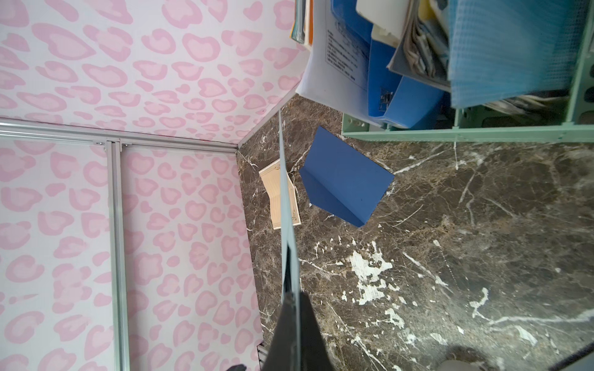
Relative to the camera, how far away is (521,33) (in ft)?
0.47

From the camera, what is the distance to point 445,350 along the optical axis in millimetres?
333

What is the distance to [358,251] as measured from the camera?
445mm

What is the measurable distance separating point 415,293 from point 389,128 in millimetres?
272

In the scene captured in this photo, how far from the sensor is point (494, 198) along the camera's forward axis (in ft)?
0.93

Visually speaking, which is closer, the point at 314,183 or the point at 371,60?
the point at 371,60

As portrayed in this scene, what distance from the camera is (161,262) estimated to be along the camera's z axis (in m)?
0.66

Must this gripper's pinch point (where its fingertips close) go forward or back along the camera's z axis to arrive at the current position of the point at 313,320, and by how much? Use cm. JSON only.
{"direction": "back", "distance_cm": 1.9}

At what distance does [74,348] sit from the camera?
0.51 meters

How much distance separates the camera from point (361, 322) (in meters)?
0.44

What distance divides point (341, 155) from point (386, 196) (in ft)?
0.42

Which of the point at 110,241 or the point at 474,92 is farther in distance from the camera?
the point at 110,241

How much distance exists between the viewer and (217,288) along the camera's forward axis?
0.74 metres

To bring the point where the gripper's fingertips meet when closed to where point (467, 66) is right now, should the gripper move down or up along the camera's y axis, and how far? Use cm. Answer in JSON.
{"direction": "up", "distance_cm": 11.4}

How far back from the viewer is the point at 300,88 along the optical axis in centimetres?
18.7

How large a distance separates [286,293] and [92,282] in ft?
2.39

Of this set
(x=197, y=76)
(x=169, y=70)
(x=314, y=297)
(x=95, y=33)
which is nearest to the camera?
(x=95, y=33)

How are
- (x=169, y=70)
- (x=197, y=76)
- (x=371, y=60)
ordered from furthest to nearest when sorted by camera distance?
(x=197, y=76)
(x=169, y=70)
(x=371, y=60)

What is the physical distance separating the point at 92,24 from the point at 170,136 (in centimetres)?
38.7

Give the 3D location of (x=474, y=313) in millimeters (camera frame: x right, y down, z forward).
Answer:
(263, 175, 304)

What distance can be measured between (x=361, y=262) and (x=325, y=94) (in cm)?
35.1

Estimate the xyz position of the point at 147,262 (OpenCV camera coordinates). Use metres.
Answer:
(-0.451, 0.219, 0.634)

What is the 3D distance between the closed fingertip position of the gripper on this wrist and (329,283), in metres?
0.46

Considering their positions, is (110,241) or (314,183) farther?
(110,241)

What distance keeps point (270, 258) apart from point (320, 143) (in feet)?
1.31

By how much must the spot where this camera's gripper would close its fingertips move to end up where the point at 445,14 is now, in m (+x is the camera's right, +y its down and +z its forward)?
(0.096, -0.154, 0.039)

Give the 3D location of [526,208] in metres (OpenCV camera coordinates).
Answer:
(0.293, 0.026, 0.262)
